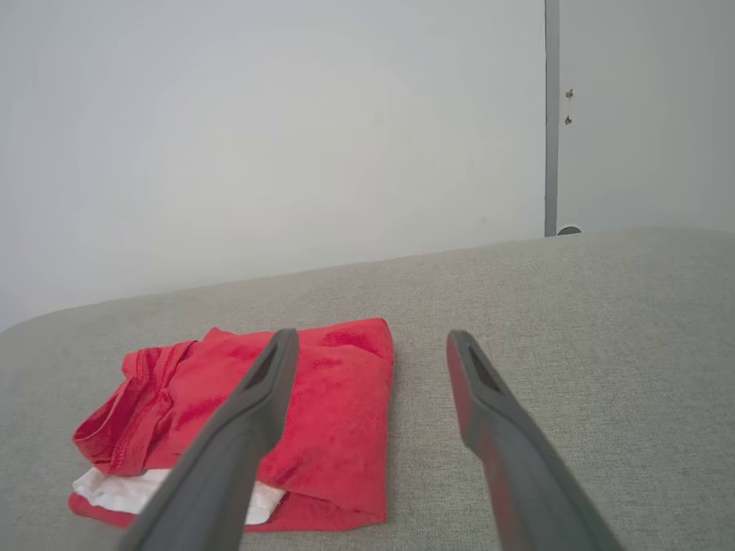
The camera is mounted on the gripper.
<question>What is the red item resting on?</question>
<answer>The red item is resting on a flat grey surface.</answer>
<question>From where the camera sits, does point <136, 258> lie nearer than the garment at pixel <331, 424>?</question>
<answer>No</answer>
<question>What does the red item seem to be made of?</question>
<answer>It seems to be made of soft fabric.</answer>
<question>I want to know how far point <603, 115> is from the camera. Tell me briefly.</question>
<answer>Somewhere near 0.545 m.</answer>
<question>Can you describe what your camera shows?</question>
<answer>A folded red cloth item with a bit of white showing lies on a grey surface between and beside your two gripper fingers, with a pale wall behind.</answer>
